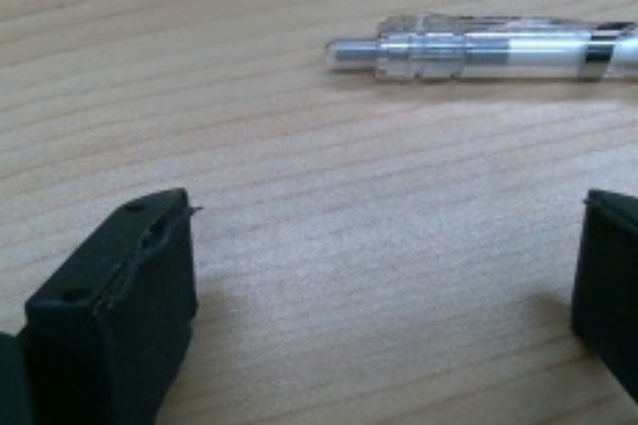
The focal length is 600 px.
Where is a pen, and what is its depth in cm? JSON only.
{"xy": [429, 45], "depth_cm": 12.4}
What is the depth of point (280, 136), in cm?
12.4
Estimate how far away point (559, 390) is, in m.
0.099
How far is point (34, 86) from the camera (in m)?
0.131
